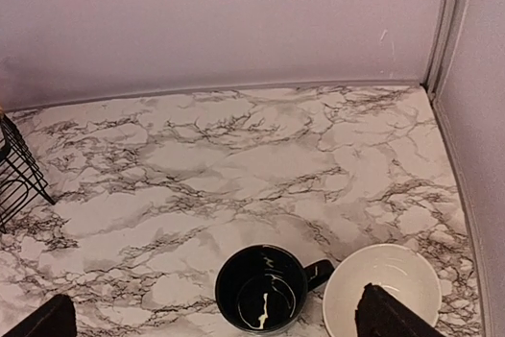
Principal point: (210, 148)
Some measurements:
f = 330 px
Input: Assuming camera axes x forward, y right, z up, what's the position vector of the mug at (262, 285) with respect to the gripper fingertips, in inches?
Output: (10.7, 2.4, -4.3)
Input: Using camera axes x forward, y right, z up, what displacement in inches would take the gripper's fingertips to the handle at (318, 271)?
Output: (8.2, 4.2, -2.8)
